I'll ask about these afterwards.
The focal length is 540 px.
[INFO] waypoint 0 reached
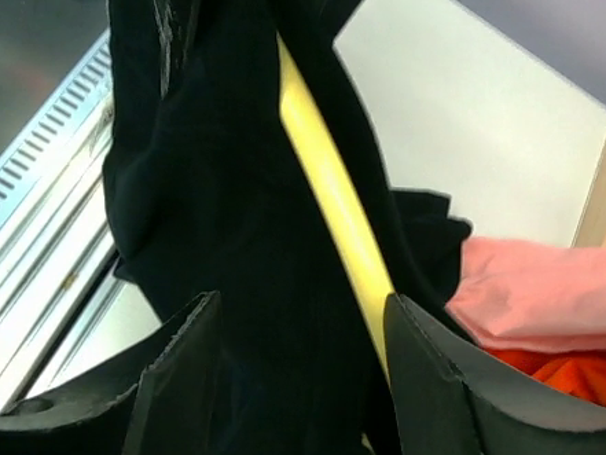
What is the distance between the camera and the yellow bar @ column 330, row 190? 6.1 inches
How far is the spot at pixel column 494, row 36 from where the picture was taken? 28.0 inches
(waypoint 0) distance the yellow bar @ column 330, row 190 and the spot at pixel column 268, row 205 1.4 inches
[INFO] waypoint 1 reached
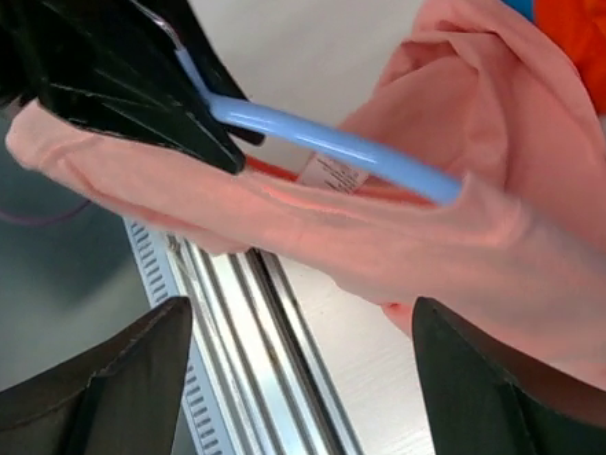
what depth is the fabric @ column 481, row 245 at 7.8 inches
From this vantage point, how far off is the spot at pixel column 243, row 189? 10.9 inches
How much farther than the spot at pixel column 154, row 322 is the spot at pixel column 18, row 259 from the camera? 23.2 inches
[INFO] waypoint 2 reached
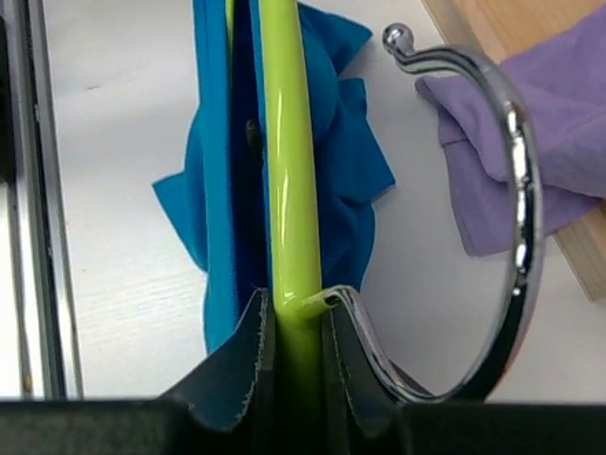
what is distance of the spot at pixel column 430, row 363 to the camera 16.4 inches
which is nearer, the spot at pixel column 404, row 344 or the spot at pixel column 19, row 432 the spot at pixel column 19, row 432
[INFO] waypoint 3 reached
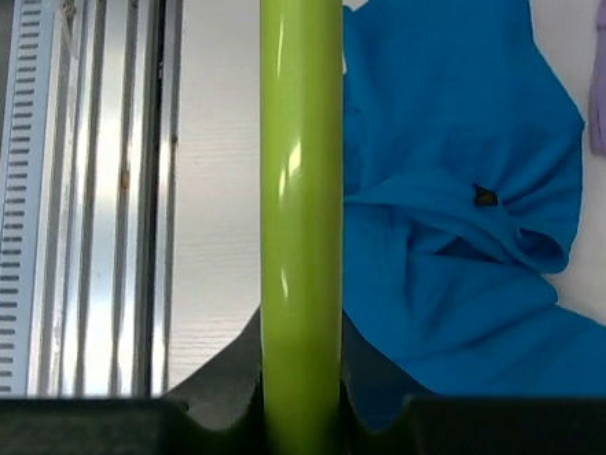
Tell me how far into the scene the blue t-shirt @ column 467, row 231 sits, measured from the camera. 13.4 inches
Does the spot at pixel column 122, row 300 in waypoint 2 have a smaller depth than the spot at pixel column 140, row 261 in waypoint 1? yes
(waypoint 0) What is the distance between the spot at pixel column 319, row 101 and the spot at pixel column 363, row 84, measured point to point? 19.0 inches
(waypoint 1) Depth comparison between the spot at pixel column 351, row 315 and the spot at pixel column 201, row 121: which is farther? the spot at pixel column 351, row 315
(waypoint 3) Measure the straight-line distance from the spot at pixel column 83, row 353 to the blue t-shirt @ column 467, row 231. 12.3 inches
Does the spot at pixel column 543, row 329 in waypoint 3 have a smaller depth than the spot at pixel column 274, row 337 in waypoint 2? no
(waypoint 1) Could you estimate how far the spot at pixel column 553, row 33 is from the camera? 17.5 inches
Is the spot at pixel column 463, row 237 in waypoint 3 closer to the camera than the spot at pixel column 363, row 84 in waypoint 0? yes
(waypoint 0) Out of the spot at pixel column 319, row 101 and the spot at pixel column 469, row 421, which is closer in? the spot at pixel column 469, row 421
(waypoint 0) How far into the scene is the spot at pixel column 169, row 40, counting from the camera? 6.6 inches
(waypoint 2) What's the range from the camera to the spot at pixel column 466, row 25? 18.4 inches
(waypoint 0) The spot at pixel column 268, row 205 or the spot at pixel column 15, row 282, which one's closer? the spot at pixel column 268, row 205
